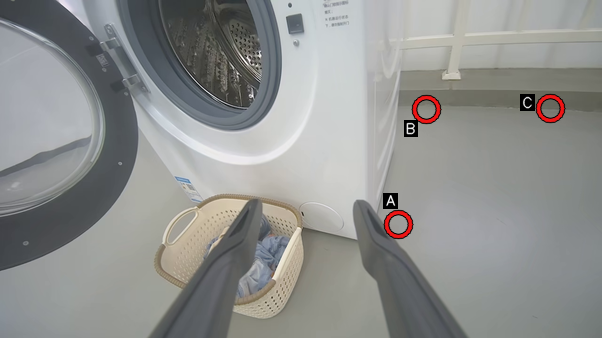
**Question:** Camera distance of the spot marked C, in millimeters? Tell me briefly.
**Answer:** From the lens, the spot marked C is about 825 millimeters away.

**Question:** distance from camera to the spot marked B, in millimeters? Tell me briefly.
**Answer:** The depth of the spot marked B is 995 millimeters.

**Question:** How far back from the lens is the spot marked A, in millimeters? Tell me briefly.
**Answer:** Measured from the camera, the spot marked A is 591 millimeters away.

